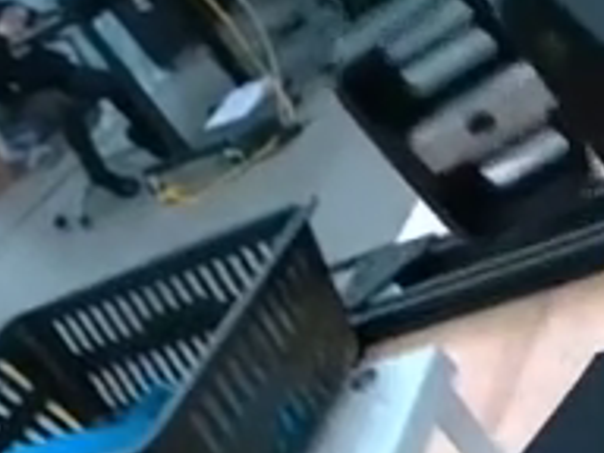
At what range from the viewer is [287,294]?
1.017ft

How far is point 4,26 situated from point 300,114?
1.235 meters

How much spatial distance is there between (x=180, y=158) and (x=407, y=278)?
401.3 cm

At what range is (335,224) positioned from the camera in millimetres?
3190

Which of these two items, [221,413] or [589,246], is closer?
[221,413]

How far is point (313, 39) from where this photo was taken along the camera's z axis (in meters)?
4.736

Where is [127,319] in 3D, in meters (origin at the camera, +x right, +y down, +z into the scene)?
(-0.060, 0.033, 0.392)

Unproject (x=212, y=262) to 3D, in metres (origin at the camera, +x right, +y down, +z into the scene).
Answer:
(-0.028, 0.012, 0.362)

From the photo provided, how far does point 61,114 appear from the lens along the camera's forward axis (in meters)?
4.744

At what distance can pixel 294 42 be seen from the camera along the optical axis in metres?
4.731

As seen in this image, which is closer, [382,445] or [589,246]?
[382,445]

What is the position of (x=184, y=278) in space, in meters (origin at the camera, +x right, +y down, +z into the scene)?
(-0.038, 0.018, 0.371)

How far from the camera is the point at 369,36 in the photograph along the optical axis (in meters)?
0.214

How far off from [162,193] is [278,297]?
167.55 inches

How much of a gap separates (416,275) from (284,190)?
10.053 feet

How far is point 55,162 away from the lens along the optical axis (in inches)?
222.37

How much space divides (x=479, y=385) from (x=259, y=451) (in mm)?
272

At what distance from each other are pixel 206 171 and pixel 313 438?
13.707 ft

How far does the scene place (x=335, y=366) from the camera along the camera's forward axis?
32.8 centimetres

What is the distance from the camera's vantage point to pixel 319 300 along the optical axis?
12.78 inches
